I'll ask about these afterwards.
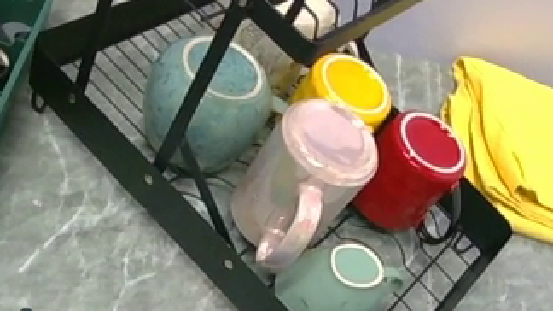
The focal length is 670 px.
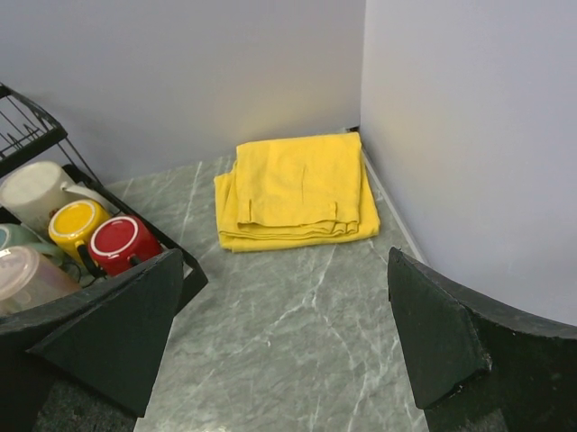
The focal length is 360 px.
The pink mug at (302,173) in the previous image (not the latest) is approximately 0.081 m in width.
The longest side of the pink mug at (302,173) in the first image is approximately 0.139 m.
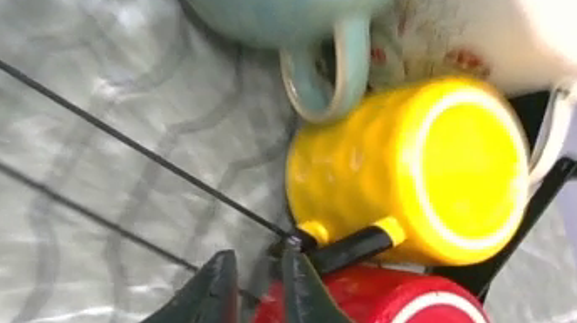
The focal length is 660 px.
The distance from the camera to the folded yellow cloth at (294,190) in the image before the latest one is 0.647 m.
